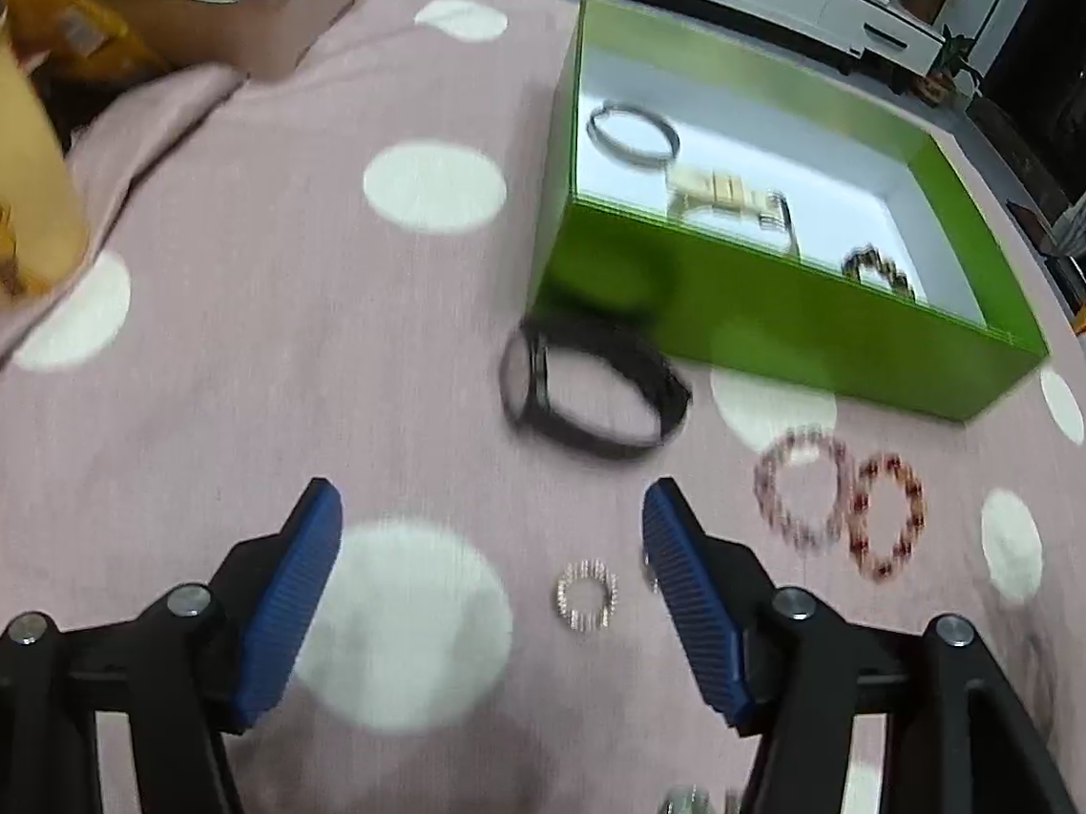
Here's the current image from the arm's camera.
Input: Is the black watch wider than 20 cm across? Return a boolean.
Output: false
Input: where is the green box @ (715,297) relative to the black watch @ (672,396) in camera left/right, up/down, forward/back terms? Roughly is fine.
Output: right 1 cm, up 4 cm and back 1 cm
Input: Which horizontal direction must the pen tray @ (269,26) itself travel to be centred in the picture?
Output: right
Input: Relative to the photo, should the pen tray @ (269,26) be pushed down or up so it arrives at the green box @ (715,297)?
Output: down
